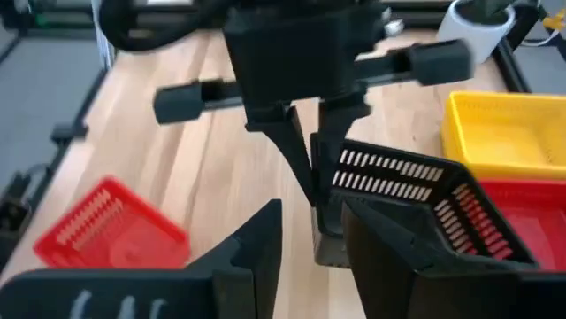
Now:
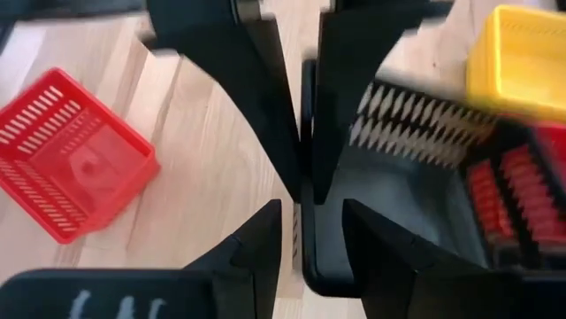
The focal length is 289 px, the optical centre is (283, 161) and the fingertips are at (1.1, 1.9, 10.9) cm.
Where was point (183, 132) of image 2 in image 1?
[209, 217]
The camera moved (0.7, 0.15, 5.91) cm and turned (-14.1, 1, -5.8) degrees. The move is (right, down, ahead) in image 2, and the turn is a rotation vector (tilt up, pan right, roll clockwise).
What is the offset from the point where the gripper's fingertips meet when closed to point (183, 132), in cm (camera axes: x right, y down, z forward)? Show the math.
In image 1: (209, 217)
Lens distortion: small
Without the rotation = (209, 217) rotated by (14.1, -1, 5.8) degrees = (203, 137)
Disparity in x = 203 - 183 = 20 px
Pixels from centre = 203 - 283 = -80 px
Depth = (focal length * move right - pixels from centre * move ahead) / disparity = (289 * 0.7 - (-80) * 5.91) / 20 = (202.3 - (-472.8)) / 20 = 675.1 / 20 = 33.8 cm
Right of the camera = (x - centre x) * depth / focal length = (183 - 283) * 33.8 / 289 = -11.7 cm
Down from the camera = (y - centre y) * depth / focal length = (132 - 161) * 33.8 / 289 = -3.4 cm
From the fingertips = (right, down, depth) - fingertips = (-11.7, -3.4, 33.8) - (1.1, 1.9, 10.9) = (-12.8, -5.3, 22.9) cm
Would closing now pinch that exact spot? no
